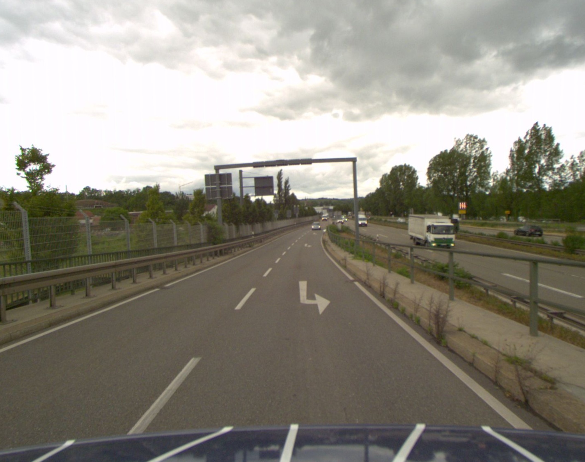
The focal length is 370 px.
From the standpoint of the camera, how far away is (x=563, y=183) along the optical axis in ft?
231

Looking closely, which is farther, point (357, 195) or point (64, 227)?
point (357, 195)

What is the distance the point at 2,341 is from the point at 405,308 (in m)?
7.01

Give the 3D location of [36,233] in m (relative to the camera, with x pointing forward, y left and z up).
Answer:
(10.69, 7.33, -0.08)

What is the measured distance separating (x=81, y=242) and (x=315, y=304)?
6934 millimetres

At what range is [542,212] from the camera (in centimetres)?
7291

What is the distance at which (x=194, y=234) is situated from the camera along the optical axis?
21.6m

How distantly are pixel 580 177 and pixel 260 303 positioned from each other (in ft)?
254

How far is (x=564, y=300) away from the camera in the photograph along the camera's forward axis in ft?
51.0

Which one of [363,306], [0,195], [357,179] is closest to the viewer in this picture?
[363,306]

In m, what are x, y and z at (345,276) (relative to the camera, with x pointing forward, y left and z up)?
(13.85, -1.91, -1.69)

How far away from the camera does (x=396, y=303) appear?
25.8 feet

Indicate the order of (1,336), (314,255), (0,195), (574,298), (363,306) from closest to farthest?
(1,336)
(363,306)
(0,195)
(574,298)
(314,255)

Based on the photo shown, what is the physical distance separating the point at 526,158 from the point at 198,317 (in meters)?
83.2

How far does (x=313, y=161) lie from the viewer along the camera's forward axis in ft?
98.3

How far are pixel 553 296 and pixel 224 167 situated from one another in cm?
2346

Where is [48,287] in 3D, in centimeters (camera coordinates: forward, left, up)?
(766, 502, -117)

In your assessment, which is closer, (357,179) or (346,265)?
(346,265)

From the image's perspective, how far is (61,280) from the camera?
8.05 meters

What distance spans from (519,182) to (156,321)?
83321mm

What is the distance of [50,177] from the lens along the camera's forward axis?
37.6 feet

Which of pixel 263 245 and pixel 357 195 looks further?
pixel 263 245

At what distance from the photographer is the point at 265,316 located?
7.73 metres
